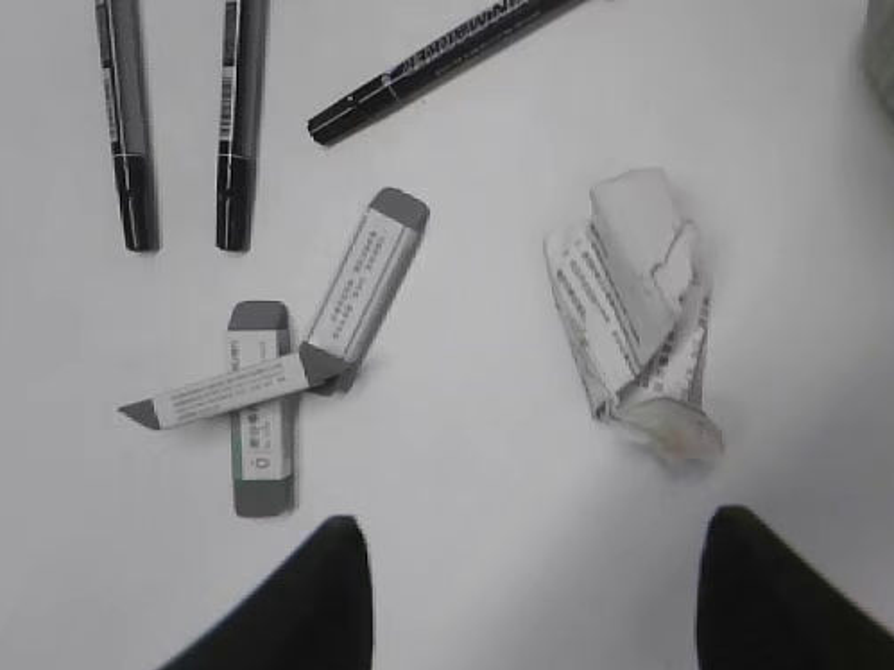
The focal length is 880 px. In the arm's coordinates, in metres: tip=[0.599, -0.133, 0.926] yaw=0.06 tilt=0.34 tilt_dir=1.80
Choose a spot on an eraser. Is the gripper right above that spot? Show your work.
Eraser: at (258, 339)
Spot straight below the gripper: (557, 431)
Offset right in the picture ≈ -0.089 m
Offset up in the picture ≈ 0.029 m
Picture right, in the arm's axes = (cos(yaw), sin(yaw)) = (cos(0.06), sin(0.06)) = (0.998, 0.060)
Picture up, in the arm's axes = (-sin(yaw), cos(yaw)) = (-0.060, 0.998)
Move = offset right × picture right + offset up × picture up = -0.089 × (0.998, 0.060) + 0.029 × (-0.060, 0.998) = (-0.091, 0.024) m
Goal = tip + move = (0.599, -0.133) + (-0.091, 0.024) = (0.508, -0.109) m
Distance to move = √((-0.091)² + 0.024²) = 0.094 m
Lined up (within 0.02 m)? 0.094 ≥ 0.02, so no
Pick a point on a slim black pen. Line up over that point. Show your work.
Slim black pen: at (131, 138)
Spot straight below the gripper: (557, 431)
Offset right in the picture ≈ -0.128 m
Offset up in the picture ≈ 0.089 m
Picture right, in the arm's axes = (cos(yaw), sin(yaw)) = (cos(0.06), sin(0.06)) = (0.998, 0.060)
Picture up, in the arm's axes = (-sin(yaw), cos(yaw)) = (-0.060, 0.998)
Move = offset right × picture right + offset up × picture up = -0.128 × (0.998, 0.060) + 0.089 × (-0.060, 0.998) = (-0.133, 0.081) m
Goal = tip + move = (0.599, -0.133) + (-0.133, 0.081) = (0.466, -0.052) m
Distance to move = √((-0.133)² + 0.081²) = 0.156 m
Already lined up (within 0.02 m)? 0.156 ≥ 0.02, so no
